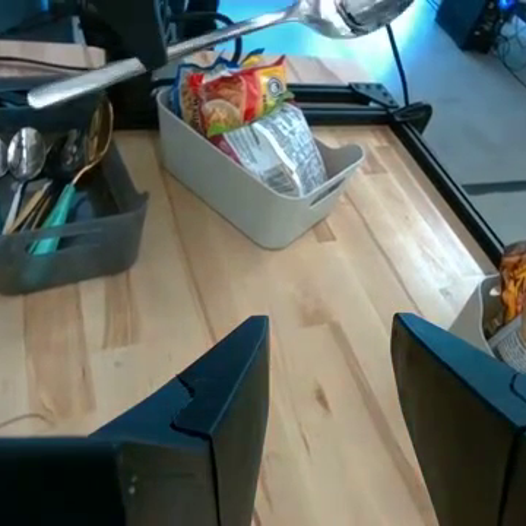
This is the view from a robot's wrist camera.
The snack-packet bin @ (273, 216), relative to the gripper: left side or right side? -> left
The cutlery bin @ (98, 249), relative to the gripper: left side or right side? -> left
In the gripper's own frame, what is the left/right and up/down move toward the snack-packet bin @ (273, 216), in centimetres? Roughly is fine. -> left by 3 / down by 6
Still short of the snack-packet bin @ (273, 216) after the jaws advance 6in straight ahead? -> yes
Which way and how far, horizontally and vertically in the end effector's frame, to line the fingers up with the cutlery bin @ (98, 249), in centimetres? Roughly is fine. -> left by 17 / down by 7
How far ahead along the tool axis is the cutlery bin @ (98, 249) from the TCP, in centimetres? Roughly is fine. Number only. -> 27
